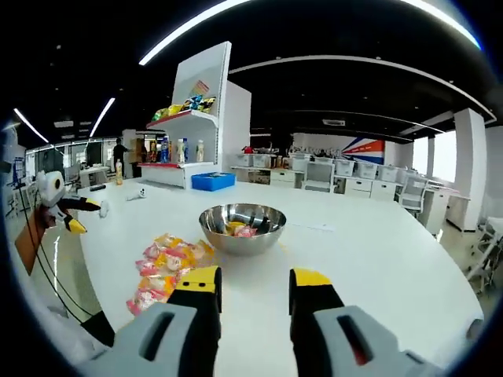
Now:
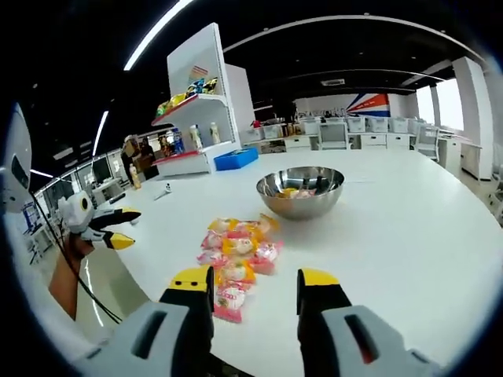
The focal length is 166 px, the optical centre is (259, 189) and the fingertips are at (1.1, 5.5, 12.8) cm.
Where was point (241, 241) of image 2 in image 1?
[173, 259]
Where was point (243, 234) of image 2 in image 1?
[177, 254]
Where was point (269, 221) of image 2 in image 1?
[206, 249]
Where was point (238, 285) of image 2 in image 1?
[152, 293]
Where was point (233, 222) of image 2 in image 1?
[176, 241]
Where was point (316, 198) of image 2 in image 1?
[250, 238]
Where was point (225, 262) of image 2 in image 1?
[154, 273]
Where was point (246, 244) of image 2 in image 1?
[175, 263]
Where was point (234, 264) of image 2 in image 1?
[159, 276]
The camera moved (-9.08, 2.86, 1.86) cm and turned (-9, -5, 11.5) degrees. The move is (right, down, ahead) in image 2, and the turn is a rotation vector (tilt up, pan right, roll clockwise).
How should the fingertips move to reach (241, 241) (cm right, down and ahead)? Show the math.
Match in image 1: (173, 259)
Lens distortion: too large to triangulate
Depth by eye: about 30.5 cm
Right of the camera: about -3.4 cm
Down from the camera: about 10.0 cm
From the fingertips = (right, down, depth) - fingertips = (-3.4, 10.0, 30.5) - (1.1, 5.5, 12.8) = (-4.5, 4.5, 17.7) cm
Between the fingers? no
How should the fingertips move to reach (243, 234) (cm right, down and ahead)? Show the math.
Match in image 1: (177, 254)
Lens distortion: too large to triangulate
Depth by eye: about 33.0 cm
Right of the camera: about -3.3 cm
Down from the camera: about 9.3 cm
From the fingertips = (right, down, depth) - fingertips = (-3.3, 9.3, 33.0) - (1.1, 5.5, 12.8) = (-4.4, 3.8, 20.2) cm
Between the fingers? no
